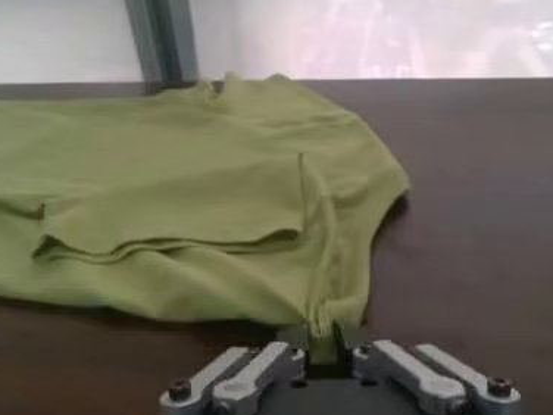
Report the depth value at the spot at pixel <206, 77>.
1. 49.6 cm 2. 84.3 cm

2

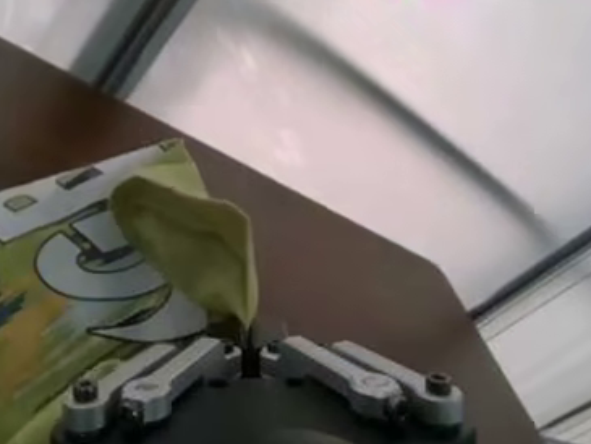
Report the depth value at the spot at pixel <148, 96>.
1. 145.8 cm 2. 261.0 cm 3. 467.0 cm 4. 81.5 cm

4

